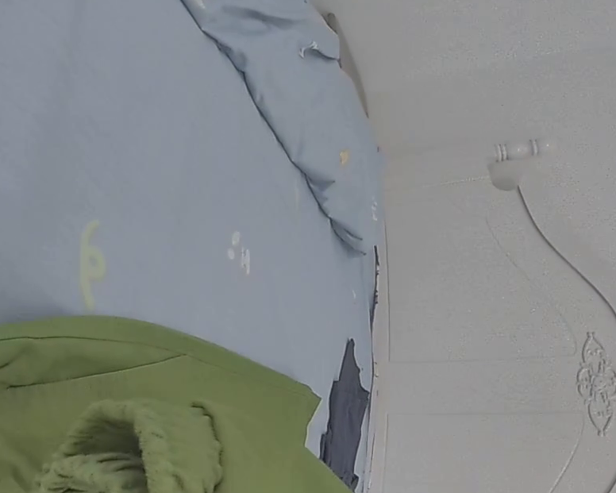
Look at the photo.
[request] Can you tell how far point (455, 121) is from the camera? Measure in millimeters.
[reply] 1487 millimeters from the camera.
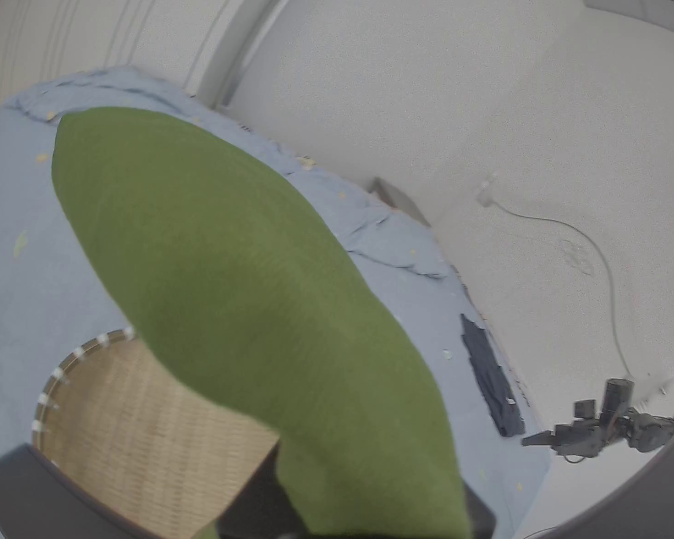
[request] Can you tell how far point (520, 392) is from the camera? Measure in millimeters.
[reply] 796 millimeters from the camera.
